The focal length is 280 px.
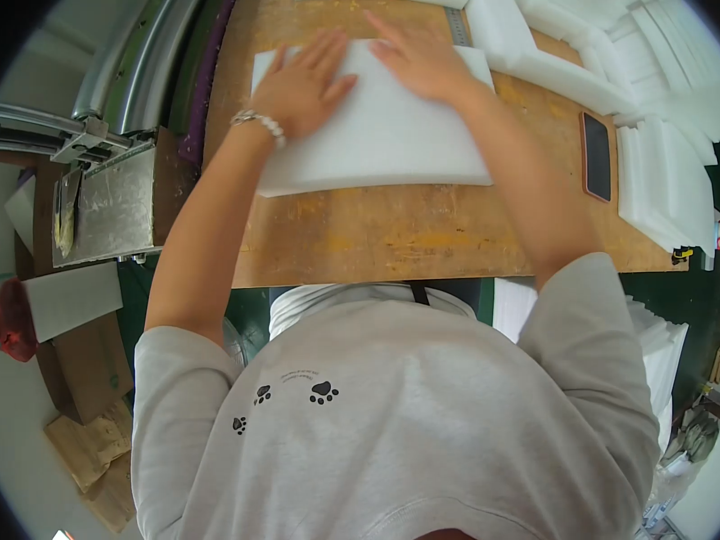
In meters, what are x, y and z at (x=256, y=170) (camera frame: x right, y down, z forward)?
(-0.098, -0.095, 0.237)

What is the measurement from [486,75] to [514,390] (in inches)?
14.01

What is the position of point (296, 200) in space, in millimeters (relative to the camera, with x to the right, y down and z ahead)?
(-84, -92, 348)

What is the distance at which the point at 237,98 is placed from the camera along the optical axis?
32.6 centimetres

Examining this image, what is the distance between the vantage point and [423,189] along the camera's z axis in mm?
350

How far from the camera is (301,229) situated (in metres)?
0.354

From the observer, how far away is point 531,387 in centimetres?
15.5

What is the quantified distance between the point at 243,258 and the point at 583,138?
59.5 centimetres

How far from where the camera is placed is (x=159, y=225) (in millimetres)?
261

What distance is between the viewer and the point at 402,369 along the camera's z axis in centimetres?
18.4

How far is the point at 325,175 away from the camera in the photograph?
11.34 inches

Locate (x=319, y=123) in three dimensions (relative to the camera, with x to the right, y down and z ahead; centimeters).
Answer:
(-4.3, -15.4, 26.0)

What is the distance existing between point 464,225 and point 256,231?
0.282 m

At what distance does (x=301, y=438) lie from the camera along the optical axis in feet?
0.475

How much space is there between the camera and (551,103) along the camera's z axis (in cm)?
33.2
